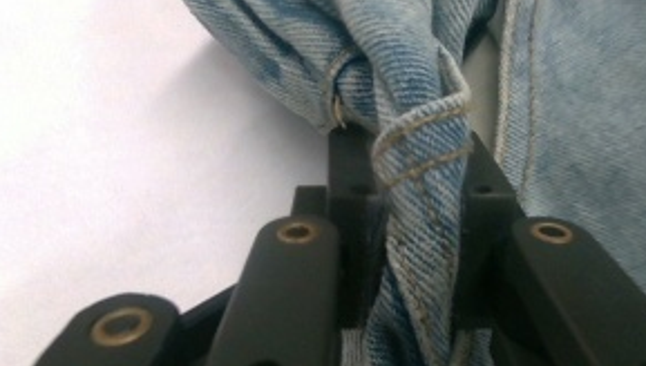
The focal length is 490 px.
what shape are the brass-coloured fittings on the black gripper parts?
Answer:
they're round, like little rings.
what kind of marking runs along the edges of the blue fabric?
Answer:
lines of tan stitching
How far away does the spot at pixel 365,295 sit from the point where this was shot in mm? Just the number.
Answer:
89
The spot at pixel 548,344 or the spot at pixel 50,21, which one's closer?
Answer:
spot at pixel 548,344
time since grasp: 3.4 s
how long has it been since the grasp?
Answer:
it's been 3.4 seconds since the grasp.
Compute the depth of the spot located at 416,164 in camera coordinates. [mm] Just the number.
Answer:
86
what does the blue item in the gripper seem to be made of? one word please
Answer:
denim
